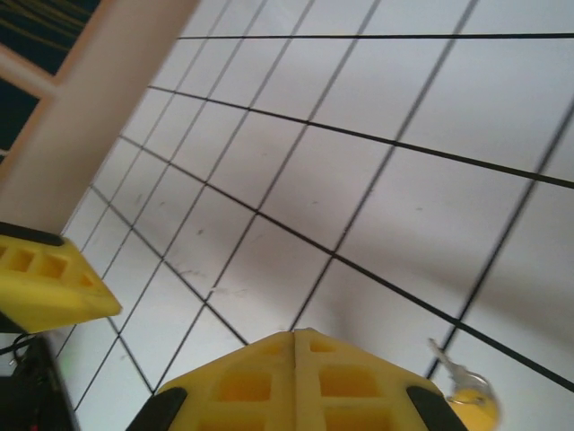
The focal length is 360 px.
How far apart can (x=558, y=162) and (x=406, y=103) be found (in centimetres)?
11.7

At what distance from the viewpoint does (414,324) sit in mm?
222

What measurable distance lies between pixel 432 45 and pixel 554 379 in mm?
253

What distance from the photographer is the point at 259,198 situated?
348mm

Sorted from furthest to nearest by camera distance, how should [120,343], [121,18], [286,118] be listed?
[121,18]
[120,343]
[286,118]

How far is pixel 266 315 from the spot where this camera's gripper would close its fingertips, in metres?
0.205

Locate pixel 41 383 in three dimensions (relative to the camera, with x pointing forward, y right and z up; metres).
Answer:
(0.434, -0.303, -0.203)

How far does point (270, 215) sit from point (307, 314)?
102mm

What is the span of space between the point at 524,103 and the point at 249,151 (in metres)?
0.249

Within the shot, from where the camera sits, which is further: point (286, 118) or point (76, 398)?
point (76, 398)

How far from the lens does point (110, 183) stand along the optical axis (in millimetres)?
566

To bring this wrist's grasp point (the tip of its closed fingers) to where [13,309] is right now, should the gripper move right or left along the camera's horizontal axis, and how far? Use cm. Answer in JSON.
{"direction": "left", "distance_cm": 12.6}

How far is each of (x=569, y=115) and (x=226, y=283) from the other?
0.286 m

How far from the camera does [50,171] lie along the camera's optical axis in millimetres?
626

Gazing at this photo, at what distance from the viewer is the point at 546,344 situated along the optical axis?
7.12 inches

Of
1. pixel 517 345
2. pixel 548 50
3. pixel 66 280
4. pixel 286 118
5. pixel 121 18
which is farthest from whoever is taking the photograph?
pixel 121 18

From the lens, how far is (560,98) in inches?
8.64

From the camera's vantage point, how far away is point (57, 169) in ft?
2.072

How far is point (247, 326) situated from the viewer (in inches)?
11.80

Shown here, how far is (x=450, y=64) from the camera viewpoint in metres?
0.275

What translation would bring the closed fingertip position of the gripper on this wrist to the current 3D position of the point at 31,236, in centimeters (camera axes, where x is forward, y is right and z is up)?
(6.2, -11.5, 2.7)

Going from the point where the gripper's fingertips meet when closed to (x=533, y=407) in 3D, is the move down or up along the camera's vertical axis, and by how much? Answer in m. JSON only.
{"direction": "down", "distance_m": 0.059}

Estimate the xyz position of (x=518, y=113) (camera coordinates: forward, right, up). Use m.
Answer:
(0.231, 0.153, 0.069)

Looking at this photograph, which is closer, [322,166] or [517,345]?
[517,345]

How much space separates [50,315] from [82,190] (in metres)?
0.582

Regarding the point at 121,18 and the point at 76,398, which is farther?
the point at 121,18

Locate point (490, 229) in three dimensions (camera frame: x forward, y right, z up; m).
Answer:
(0.216, 0.125, -0.006)
